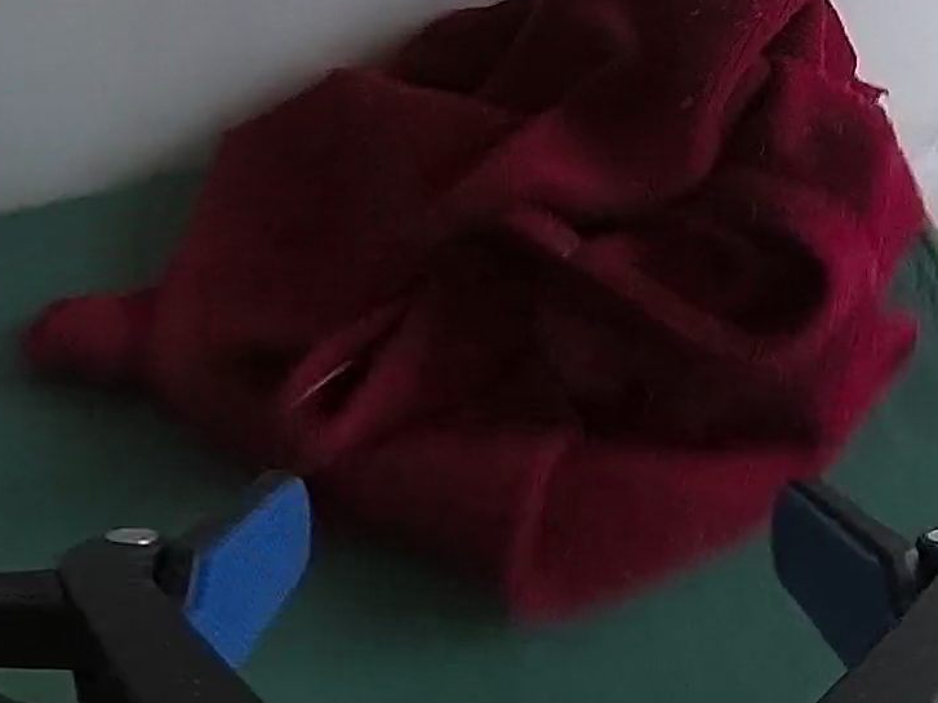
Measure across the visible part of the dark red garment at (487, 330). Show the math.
Real size ≈ 22.6 cm
Endpoints: (248, 459), (885, 117)
Apparent size = √((885 - 248)² + (459 - 117)²) = 723 px
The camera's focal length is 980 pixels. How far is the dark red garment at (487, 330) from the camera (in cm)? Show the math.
Distance from the camera = focal length · real size / apparent size = 980 · 22.6 / 723 = 30.6 cm
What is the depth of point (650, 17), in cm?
31.0
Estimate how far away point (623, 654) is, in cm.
23.7
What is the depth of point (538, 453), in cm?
25.8
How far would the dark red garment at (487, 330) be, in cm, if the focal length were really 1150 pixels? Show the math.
Distance from the camera = focal length · real size / apparent size = 1150 · 22.6 / 723 = 35.9 cm
